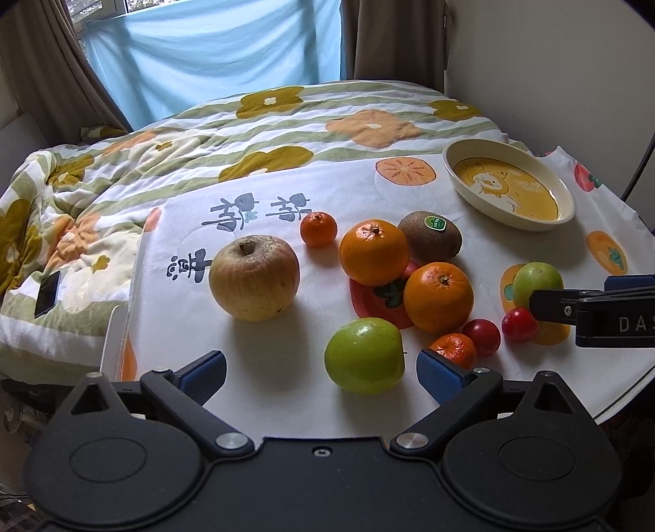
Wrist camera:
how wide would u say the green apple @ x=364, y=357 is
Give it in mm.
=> It's about 53 mm across.
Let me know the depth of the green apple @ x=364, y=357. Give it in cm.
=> It's 19.0 cm away.
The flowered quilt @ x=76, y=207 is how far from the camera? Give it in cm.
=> About 73.8 cm.
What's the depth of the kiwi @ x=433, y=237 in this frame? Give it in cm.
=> Estimated at 26.5 cm.
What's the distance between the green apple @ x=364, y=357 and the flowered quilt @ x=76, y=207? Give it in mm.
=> Approximately 1043 mm.
